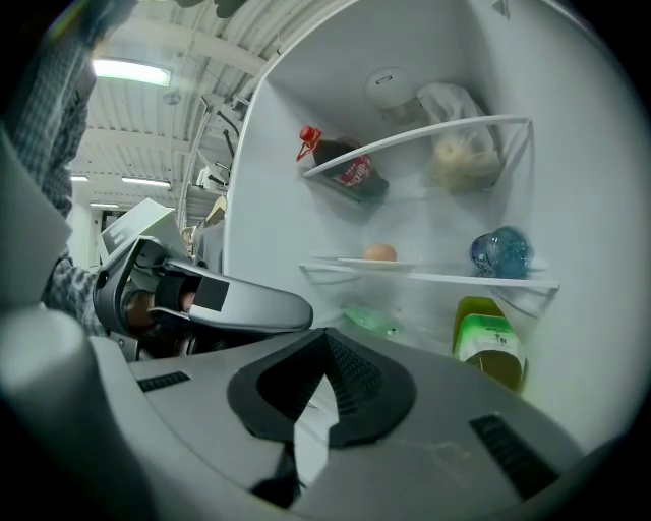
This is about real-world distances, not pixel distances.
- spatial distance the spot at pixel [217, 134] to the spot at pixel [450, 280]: 56.1 inches
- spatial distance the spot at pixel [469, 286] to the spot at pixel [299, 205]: 18.4 inches
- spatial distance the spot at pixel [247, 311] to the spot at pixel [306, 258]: 10.4 inches
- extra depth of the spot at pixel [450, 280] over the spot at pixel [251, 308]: 2.5 inches
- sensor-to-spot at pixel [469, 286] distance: 12.3 inches
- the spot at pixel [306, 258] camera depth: 13.5 inches
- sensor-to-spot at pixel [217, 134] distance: 30.6 inches
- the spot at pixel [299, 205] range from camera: 12.5 inches
